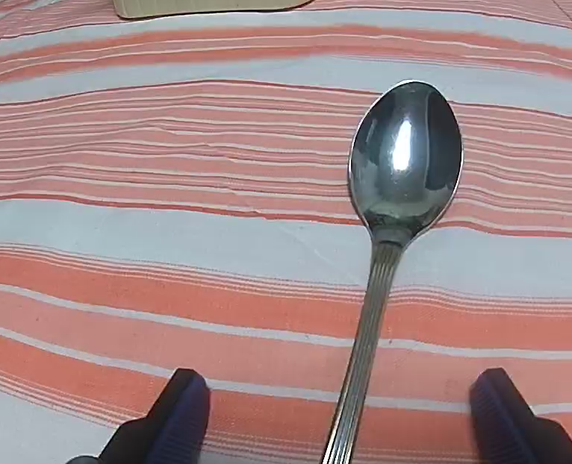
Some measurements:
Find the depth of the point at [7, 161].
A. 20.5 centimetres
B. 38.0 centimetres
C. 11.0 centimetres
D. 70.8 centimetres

A

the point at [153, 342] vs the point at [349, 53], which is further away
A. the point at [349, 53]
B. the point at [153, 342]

A

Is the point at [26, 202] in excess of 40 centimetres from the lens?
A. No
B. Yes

A

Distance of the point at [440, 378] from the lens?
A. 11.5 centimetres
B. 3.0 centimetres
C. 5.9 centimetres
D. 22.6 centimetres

A

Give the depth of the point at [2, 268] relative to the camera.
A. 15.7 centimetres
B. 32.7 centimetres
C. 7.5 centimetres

A

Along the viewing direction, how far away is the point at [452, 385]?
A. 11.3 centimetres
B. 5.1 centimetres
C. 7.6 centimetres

A

